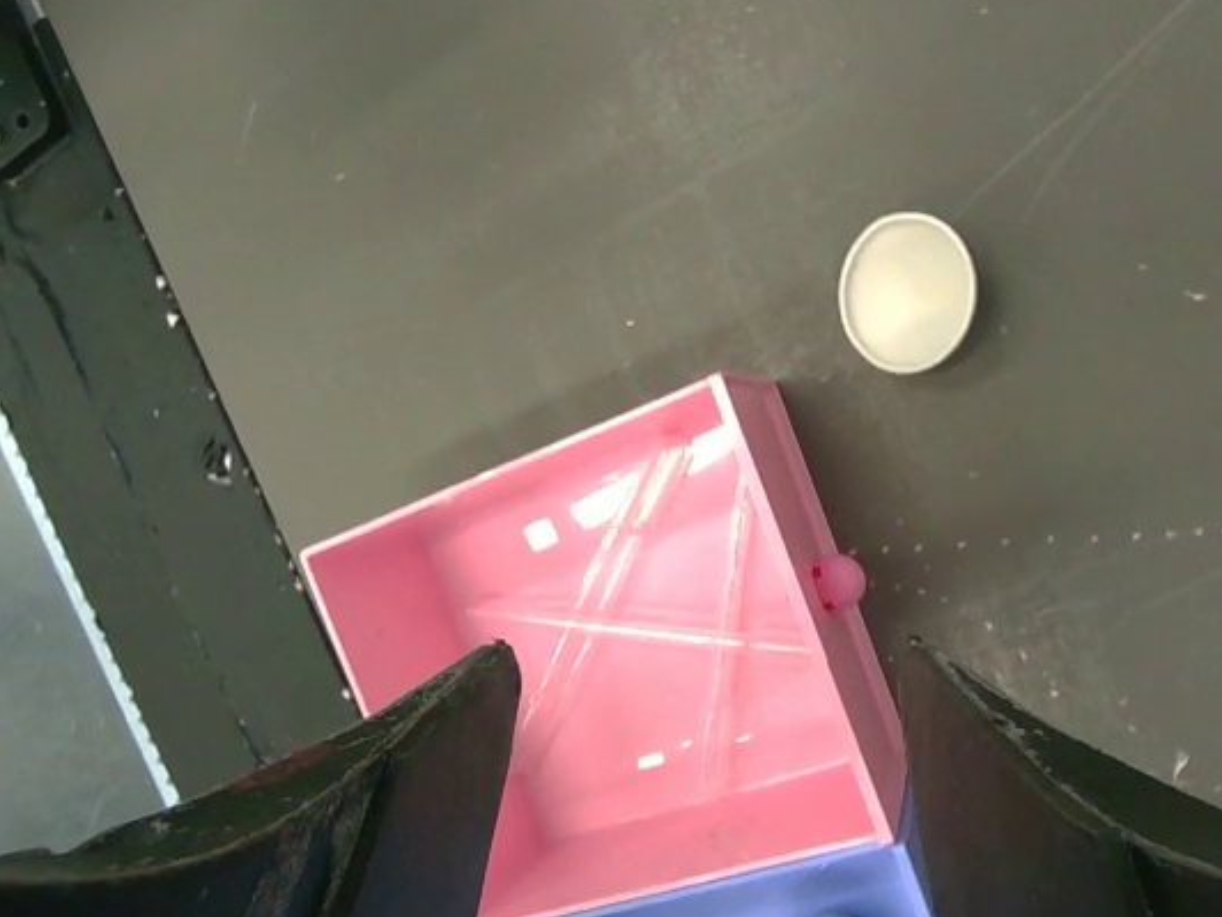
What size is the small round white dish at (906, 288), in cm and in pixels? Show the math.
True size ≈ 5.2 cm
Edge pixels: (908, 212), (908, 373)
Size in pixels = 373 - 212 = 161 px
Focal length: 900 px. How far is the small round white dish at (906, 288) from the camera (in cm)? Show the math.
Depth = focal length * true size / size in pixels = 900 * 5.2 / 161 = 29.1 cm
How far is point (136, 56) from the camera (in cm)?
38.8
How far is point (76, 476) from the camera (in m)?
0.42
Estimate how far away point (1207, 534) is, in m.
0.30
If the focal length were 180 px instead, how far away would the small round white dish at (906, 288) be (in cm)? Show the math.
Depth = focal length * true size / size in pixels = 180 * 5.2 / 161 = 5.8 cm
